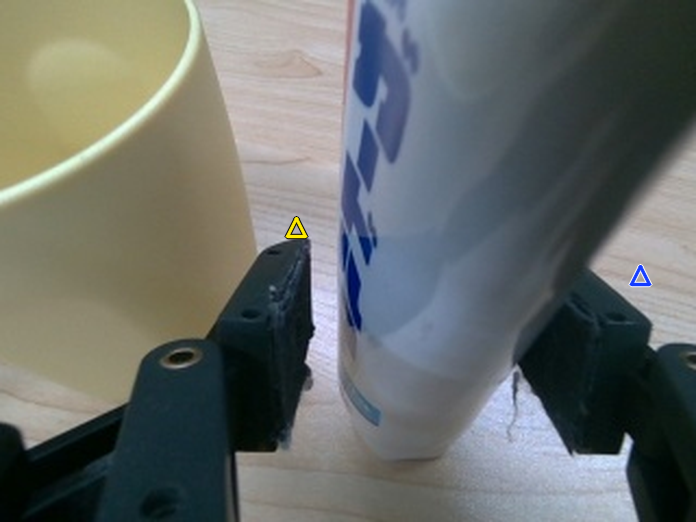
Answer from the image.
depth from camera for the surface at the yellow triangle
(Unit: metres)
0.194
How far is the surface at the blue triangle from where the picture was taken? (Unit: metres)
0.171
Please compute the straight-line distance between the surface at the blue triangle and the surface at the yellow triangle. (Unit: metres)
0.134
